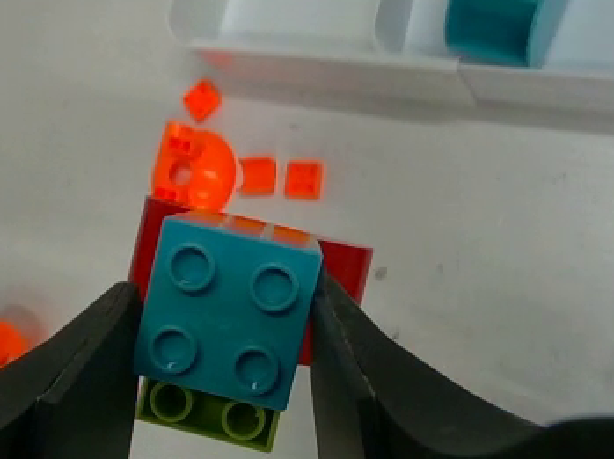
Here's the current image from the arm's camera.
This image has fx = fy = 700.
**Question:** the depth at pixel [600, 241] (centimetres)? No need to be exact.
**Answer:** 26 centimetres

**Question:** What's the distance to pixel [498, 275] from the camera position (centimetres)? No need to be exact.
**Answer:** 27 centimetres

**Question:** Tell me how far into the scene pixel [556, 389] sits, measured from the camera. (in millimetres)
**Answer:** 259 millimetres

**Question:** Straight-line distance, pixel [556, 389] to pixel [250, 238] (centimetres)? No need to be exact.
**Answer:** 17 centimetres

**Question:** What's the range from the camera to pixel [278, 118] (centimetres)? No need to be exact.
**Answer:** 32 centimetres

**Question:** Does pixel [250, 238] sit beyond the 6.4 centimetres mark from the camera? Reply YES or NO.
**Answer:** YES

